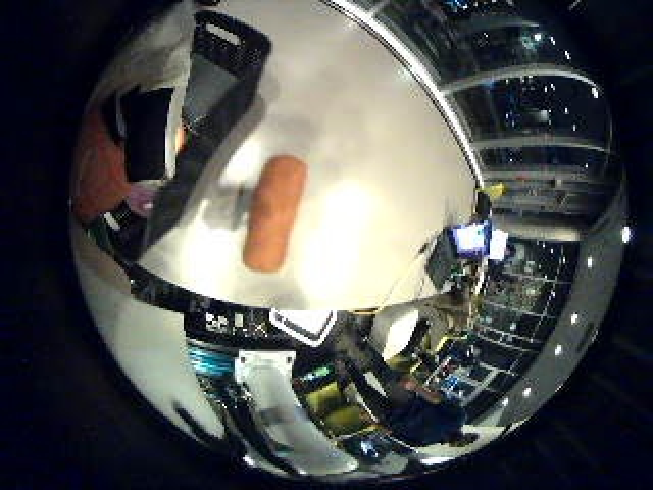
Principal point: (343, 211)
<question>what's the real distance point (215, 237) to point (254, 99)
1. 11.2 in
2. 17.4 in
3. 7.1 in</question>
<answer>1.</answer>
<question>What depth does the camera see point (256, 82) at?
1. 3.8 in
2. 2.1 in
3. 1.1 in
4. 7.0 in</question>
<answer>4.</answer>
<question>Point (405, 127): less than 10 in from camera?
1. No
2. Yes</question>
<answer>1.</answer>
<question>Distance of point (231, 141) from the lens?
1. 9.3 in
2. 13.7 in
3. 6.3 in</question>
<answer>1.</answer>
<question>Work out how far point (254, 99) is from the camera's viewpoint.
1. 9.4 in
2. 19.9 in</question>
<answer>1.</answer>
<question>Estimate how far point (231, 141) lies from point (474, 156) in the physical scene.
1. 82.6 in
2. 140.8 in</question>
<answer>2.</answer>
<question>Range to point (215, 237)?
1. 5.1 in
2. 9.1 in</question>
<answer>2.</answer>
